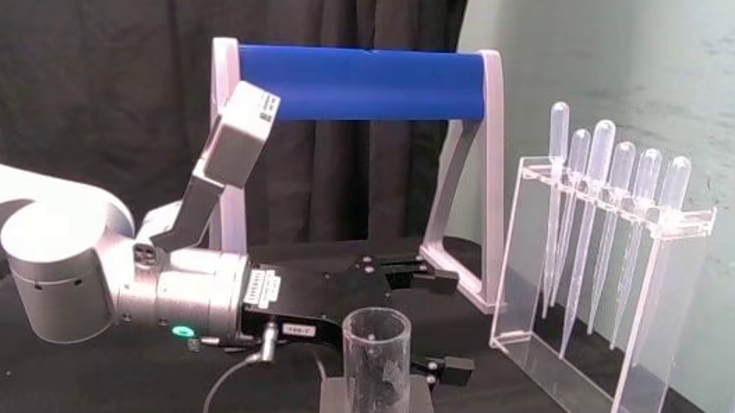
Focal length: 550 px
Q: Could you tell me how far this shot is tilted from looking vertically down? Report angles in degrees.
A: 72°
